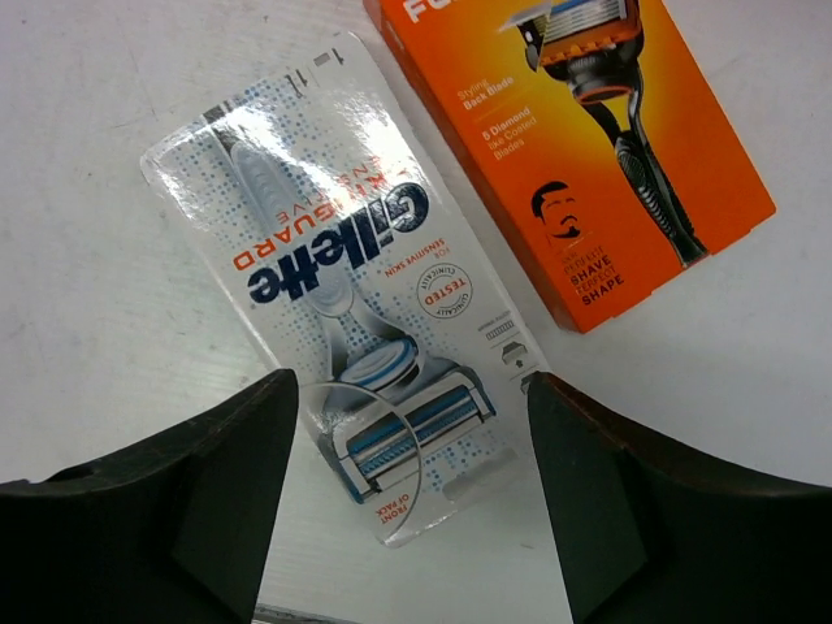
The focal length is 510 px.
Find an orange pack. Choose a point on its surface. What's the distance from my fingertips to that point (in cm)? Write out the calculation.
Where the fingertips would meet: pixel (403, 375), depth ≈ 14.9 cm
Orange pack: pixel (576, 109), depth ≈ 20.8 cm
Forward = object depth - fingertip depth = 20.8 - 14.9 = 5.9 cm
Right of the fingertips ≈ 7.0 cm
Down from the fingertips ≈ -10.1 cm
Straight-line distance = sqrt(forward^2 + right^2 + down^2) = sqrt(5.9^2 + 7.0^2 + (-10.1)^2) = 13.6 cm
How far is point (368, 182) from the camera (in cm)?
21.1
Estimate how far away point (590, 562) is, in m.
0.094
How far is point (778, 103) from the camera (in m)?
0.235
